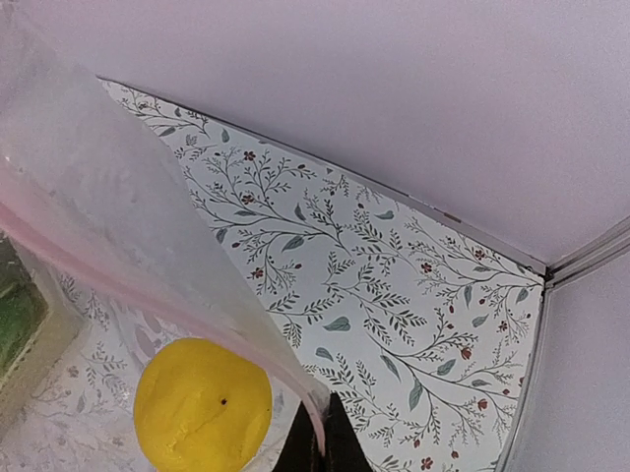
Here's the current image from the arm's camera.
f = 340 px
camera to the spot at pixel column 376, row 233 distance pls
Answer in cm.
Answer: Around 44.8 centimeters.
camera to the spot at pixel column 517, row 424 distance pls
Answer in cm.
Answer: Around 34.9 centimeters.
camera to the spot at pixel column 35, row 341 distance pls
Answer in cm.
Answer: Around 27.4 centimeters.
camera to the spot at pixel column 384, row 271 distance pls
Answer in cm.
Answer: Around 42.6 centimeters.
camera to the spot at pixel column 466, row 125 distance pls
Answer in cm.
Answer: Around 34.8 centimeters.
camera to the spot at pixel column 58, row 322 distance pls
Answer in cm.
Answer: Around 30.2 centimeters.
